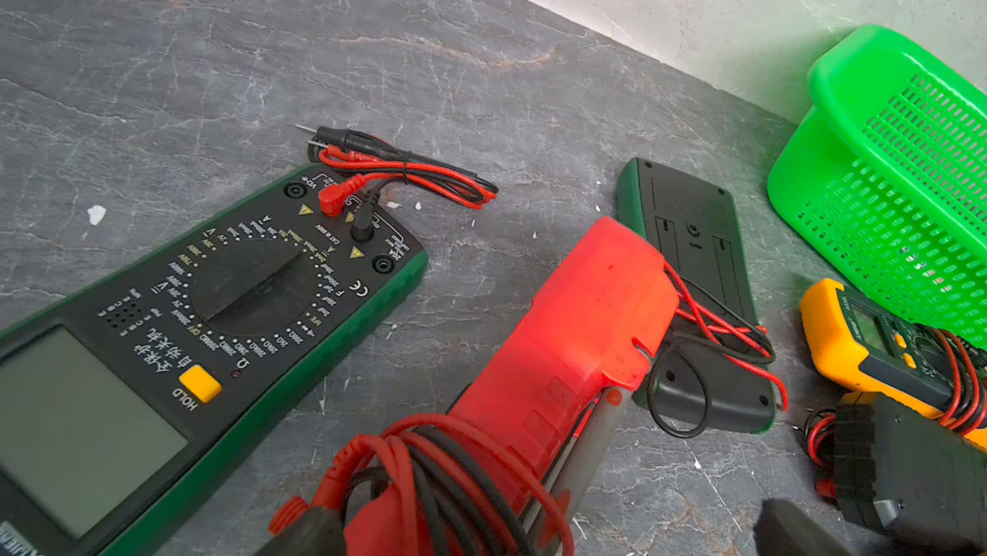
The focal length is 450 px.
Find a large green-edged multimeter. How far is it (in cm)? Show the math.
Pixel: (156, 371)
Endpoints: (77, 292), (243, 458)
Apparent span = sqrt((243 - 77)^2 + (458 - 292)^2) = 235 px
Actual span ≈ 8.3 cm
Depth = focal length * actual span / apparent span = 450 * 8.3 / 235 = 15.9 cm
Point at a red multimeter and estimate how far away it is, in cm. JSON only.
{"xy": [577, 344], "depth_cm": 16.0}
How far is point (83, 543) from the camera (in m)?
0.133
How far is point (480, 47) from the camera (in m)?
0.364
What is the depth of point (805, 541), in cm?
8.2
